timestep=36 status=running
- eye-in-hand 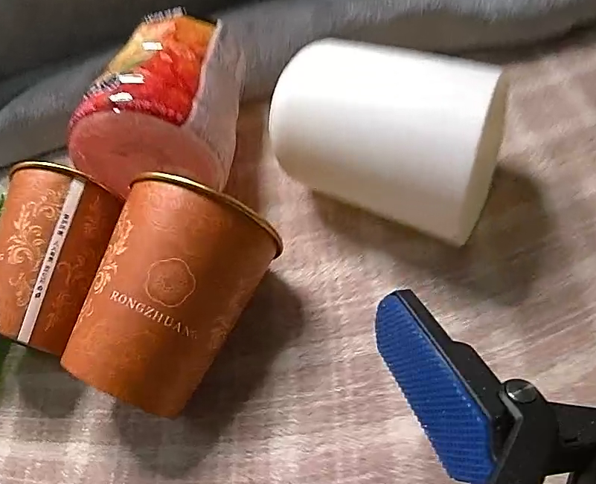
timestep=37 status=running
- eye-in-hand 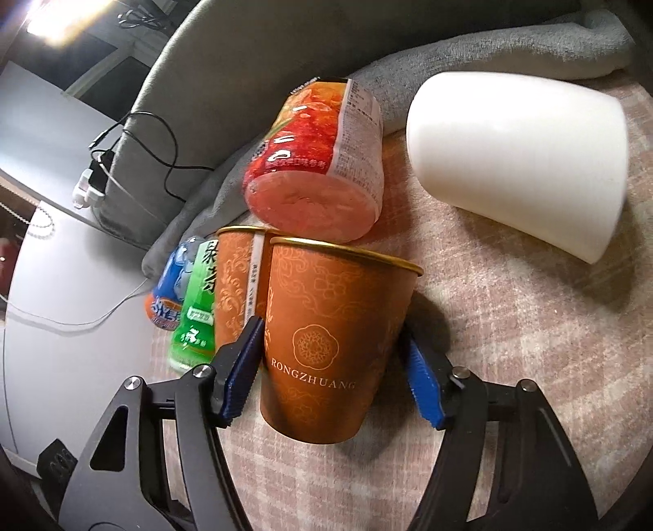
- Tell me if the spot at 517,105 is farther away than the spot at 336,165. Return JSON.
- {"answer": false}
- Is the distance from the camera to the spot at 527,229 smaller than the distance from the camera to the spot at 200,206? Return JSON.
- {"answer": true}
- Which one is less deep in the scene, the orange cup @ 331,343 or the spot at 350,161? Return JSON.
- {"answer": "orange cup @ 331,343"}
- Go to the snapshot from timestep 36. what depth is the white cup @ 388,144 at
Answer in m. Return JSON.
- {"answer_m": 0.167}
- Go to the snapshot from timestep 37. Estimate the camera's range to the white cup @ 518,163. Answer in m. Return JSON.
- {"answer_m": 0.062}
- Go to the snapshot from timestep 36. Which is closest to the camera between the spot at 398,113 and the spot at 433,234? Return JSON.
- {"answer": "spot at 398,113"}
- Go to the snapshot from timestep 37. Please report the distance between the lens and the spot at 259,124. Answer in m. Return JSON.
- {"answer_m": 0.231}
